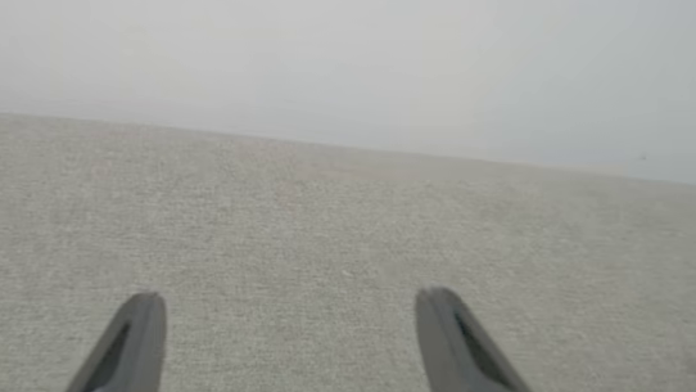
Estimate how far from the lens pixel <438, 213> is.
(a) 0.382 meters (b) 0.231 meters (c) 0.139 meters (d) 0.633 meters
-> (a)
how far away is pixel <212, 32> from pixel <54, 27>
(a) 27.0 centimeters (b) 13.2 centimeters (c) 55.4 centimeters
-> (b)
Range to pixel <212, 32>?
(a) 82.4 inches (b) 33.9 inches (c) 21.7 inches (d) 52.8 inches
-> (c)
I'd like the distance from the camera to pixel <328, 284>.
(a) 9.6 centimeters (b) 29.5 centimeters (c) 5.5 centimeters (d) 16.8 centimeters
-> (b)
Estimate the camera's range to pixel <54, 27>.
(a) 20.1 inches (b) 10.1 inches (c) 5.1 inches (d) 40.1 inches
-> (a)
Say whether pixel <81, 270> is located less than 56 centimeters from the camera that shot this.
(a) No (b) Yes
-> (b)
